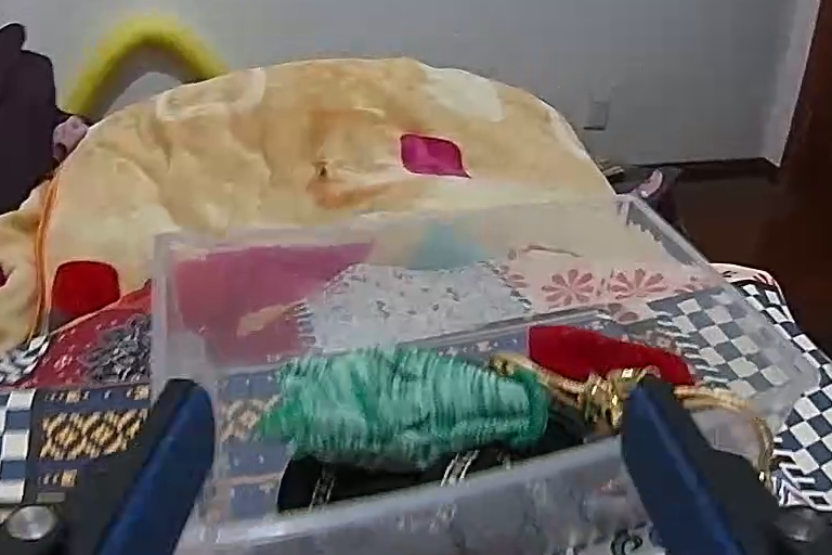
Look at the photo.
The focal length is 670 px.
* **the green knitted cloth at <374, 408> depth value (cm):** 22.3
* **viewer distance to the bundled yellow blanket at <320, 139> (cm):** 80.8
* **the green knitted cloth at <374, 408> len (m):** 0.097
